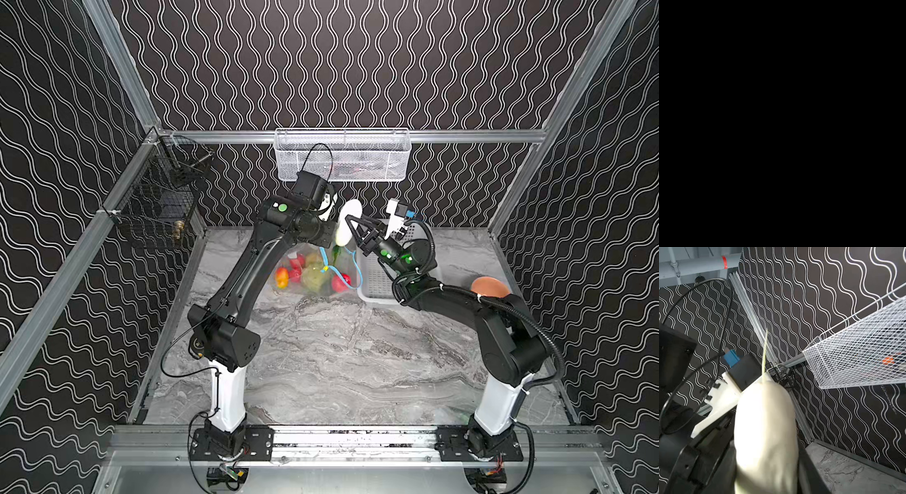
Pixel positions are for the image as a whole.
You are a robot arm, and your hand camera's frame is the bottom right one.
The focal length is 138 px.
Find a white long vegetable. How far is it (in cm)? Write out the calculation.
Location: (766, 428)
Endpoints: (734, 433), (797, 433)
Span in pixels = 797 - 734 = 63 px
Actual span: about 3.4 cm
Distance from the camera = focal length * actual span / span in pixels = 138 * 3.4 / 63 = 7.4 cm
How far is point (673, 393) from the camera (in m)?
0.151
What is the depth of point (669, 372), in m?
0.142
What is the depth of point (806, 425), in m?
0.749
